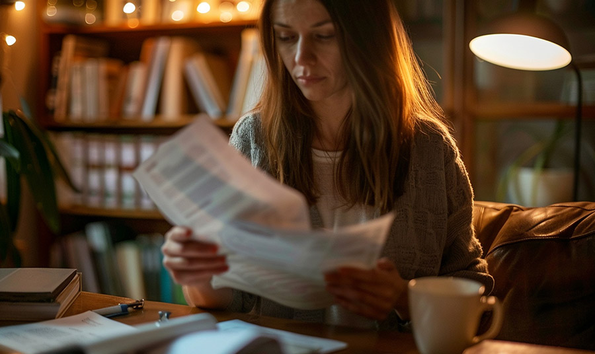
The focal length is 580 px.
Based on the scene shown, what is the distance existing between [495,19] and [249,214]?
1075 millimetres

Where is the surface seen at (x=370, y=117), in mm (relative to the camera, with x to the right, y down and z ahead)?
(148, -120, 1171)

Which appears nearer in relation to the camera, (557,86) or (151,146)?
(557,86)

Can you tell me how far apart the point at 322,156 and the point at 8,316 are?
66 cm

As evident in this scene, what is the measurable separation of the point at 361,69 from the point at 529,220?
1.54 ft

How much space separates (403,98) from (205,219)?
593 mm

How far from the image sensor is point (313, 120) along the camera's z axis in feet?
4.19

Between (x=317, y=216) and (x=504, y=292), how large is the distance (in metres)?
0.41

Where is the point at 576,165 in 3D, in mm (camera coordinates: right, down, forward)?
(849, -35, 1754)

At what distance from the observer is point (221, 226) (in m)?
0.73

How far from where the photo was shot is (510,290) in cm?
116

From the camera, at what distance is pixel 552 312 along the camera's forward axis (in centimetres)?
112

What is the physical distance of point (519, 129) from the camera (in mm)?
1995

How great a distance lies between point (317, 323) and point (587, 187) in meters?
1.41

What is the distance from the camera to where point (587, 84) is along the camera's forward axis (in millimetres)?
1882

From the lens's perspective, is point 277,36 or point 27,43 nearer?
point 277,36

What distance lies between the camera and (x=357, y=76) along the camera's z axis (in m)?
1.13

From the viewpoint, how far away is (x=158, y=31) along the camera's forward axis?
2.49 m

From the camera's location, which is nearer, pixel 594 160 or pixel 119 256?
pixel 594 160

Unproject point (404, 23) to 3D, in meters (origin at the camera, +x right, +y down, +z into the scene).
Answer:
(0.38, -0.54, 2.04)

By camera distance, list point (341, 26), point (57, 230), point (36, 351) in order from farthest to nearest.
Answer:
point (57, 230) → point (341, 26) → point (36, 351)

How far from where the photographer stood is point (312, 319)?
1.14 meters

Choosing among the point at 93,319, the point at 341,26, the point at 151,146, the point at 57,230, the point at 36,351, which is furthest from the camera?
the point at 151,146
